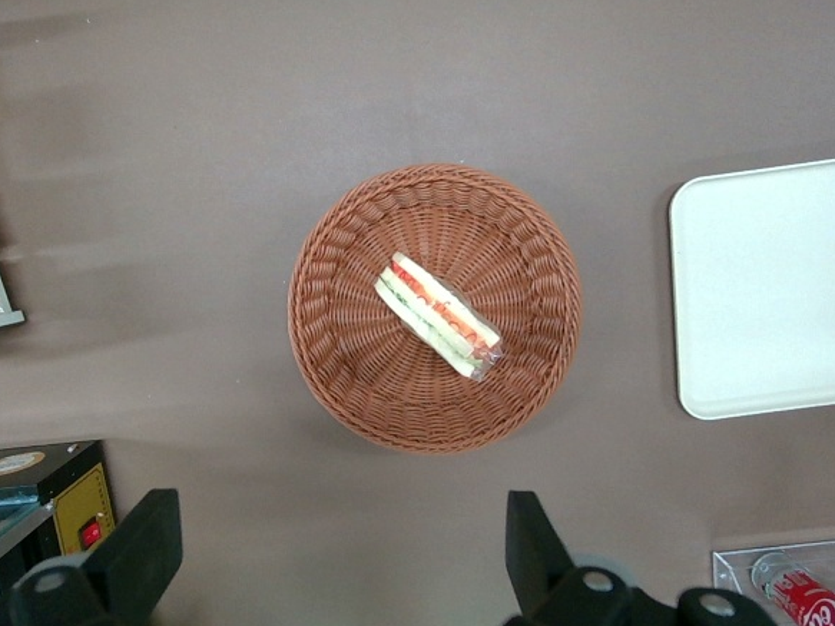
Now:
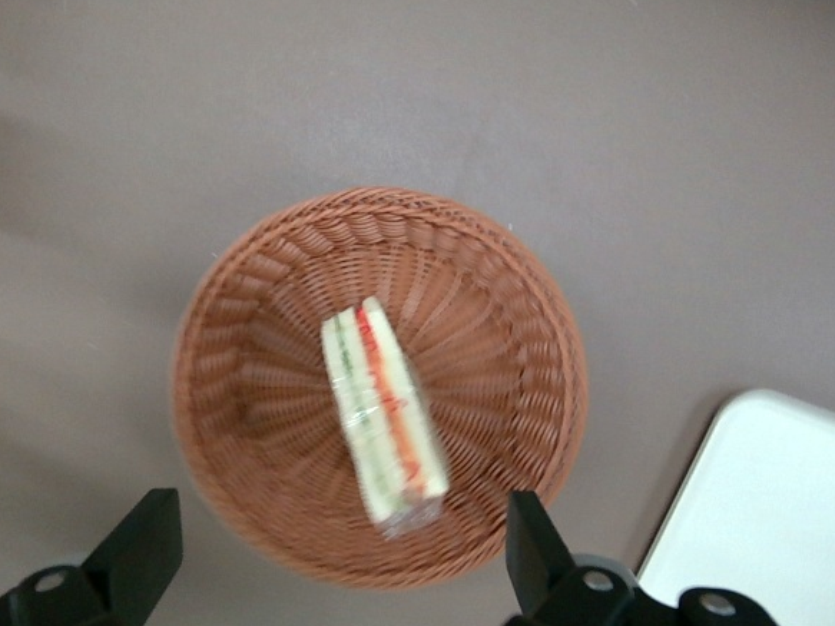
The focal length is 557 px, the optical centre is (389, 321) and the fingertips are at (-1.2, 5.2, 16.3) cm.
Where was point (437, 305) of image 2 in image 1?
[441, 236]
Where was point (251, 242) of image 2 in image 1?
[305, 257]
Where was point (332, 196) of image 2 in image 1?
[339, 202]
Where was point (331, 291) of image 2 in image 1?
[369, 264]
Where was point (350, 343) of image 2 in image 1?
[397, 287]
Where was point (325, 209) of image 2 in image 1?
[339, 212]
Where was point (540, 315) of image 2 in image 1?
[508, 207]
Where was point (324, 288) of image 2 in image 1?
[363, 264]
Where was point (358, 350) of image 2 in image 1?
[404, 288]
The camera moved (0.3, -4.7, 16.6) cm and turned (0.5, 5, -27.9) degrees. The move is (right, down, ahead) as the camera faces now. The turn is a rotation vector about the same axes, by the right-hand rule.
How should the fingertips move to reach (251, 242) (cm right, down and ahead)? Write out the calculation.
In image 1: (305, 257)
Lens distortion: small
Corrected for the turn = (305, 257) rotated by (-0.5, -5, 27.9) degrees = (296, 217)
Shift in x = 296 − 251 = 45 px
Pixels from centre = 296 − 389 = -93 px
Depth = (focal length × move right − pixels from centre × move ahead) / shift = (557 × 0.3 − (-93) × 16.6) / 45 = (167.1 − (-1543.8)) / 45 = 1710.9 / 45 = 38.0 cm
Right of the camera = (x − centre x) × depth / focal length = (251 − 389) × 38.0 / 557 = -9.4 cm
Down from the camera = (y − centre y) × depth / focal length = (242 − 321) × 38.0 / 557 = -5.4 cm
Offset = (right, down, depth) − fingertips = (-9.4, -5.4, 38.0) − (-1.2, 5.2, 16.3) = (-8.2, -10.6, 21.7) cm
Would the fingertips close on that exact spot? no
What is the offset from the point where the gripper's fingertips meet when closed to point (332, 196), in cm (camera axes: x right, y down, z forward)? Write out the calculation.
In image 1: (339, 202)
Lens distortion: small
Corrected for the turn = (339, 202) rotated by (-0.5, -5, 27.9) degrees = (353, 185)
Shift in x = 353 − 332 = 21 px
Pixels from centre = 353 − 389 = -36 px
Depth = (focal length × move right − pixels from centre × move ahead) / shift = (557 × 0.3 − (-36) × 16.6) / 21 = (167.1 − (-597.6)) / 21 = 764.7 / 21 = 36.4 cm
Right of the camera = (x − centre x) × depth / focal length = (332 − 389) × 36.4 / 557 = -3.7 cm
Down from the camera = (y − centre y) × depth / focal length = (196 − 321) × 36.4 / 557 = -8.2 cm
Offset = (right, down, depth) − fingertips = (-3.7, -8.2, 36.4) − (-1.2, 5.2, 16.3) = (-2.5, -13.4, 20.1) cm
Would the fingertips close on that exact spot? no
